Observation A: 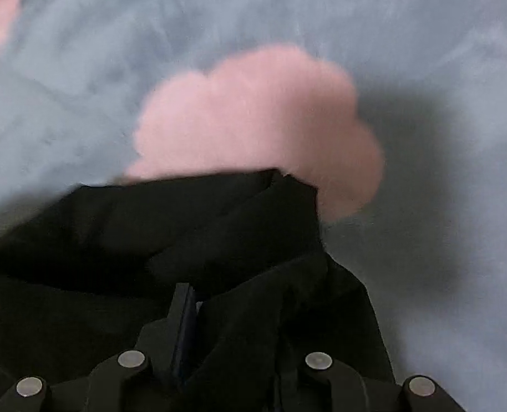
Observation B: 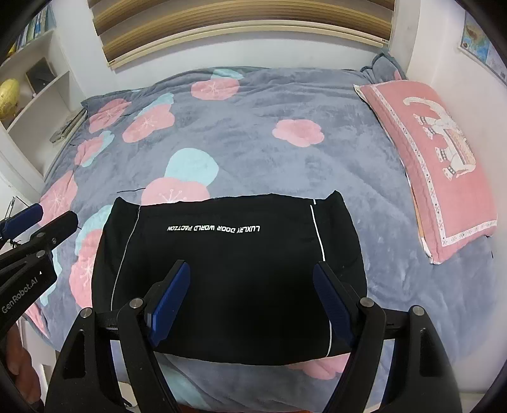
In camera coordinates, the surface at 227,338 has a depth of 25.3 cm.
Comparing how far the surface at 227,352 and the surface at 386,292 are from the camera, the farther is the surface at 386,292.
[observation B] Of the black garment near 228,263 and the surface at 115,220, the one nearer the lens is the black garment near 228,263.
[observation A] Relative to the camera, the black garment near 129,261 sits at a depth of 18.0 cm.
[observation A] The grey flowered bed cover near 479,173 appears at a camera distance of 15.8 cm.
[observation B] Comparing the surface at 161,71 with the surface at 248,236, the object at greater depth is the surface at 161,71.
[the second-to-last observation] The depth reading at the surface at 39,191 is 22.4 cm.
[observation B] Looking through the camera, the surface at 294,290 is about 28.0 cm away.
